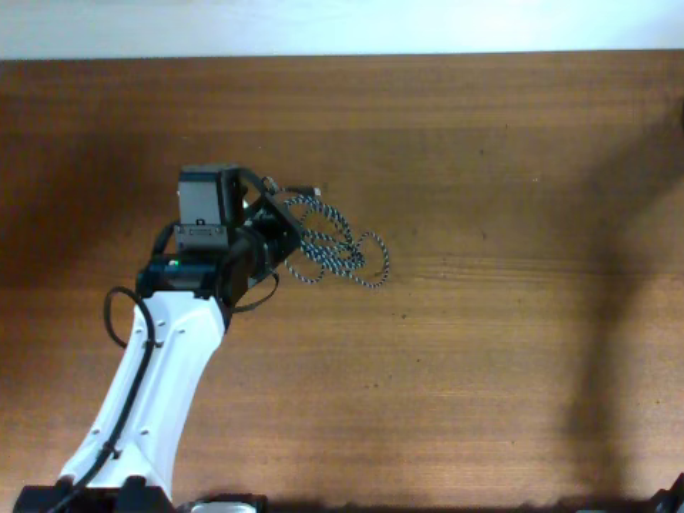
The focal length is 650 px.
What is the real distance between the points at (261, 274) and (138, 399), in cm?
29.6
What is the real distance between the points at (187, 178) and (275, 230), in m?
0.15
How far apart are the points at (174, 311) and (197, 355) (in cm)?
4.1
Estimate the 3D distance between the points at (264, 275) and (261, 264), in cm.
5.3
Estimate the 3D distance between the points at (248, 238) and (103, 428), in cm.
27.2
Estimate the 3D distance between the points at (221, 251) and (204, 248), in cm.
1.7
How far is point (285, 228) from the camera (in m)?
0.73
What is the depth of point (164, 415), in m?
0.47
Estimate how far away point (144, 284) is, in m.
0.56
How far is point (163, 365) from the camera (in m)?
0.50
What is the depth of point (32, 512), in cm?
40.8
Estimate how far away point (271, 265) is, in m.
0.75
